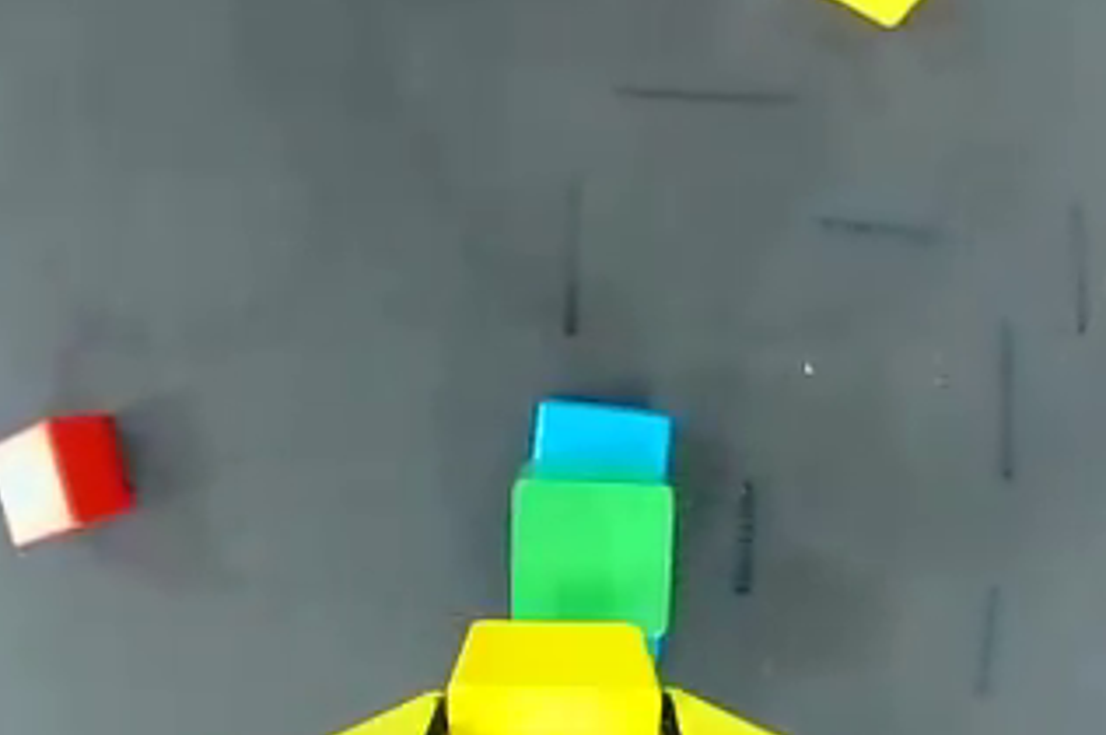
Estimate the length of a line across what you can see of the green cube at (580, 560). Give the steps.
Physical size: about 2.9 cm
Edge pixels: (513, 557), (670, 564)
Apparent size = sqrt((670 - 513)^2 + (564 - 557)^2) = 157 px
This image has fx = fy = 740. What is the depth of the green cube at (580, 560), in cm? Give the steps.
Distance = focal length * physical size / apparent size = 740 * 2.9 / 157 = 13.7 cm
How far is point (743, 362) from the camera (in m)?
0.192
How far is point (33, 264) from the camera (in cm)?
18.7
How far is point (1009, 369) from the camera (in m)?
0.193
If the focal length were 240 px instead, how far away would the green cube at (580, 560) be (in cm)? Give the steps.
Distance = focal length * physical size / apparent size = 240 * 2.9 / 157 = 4.4 cm
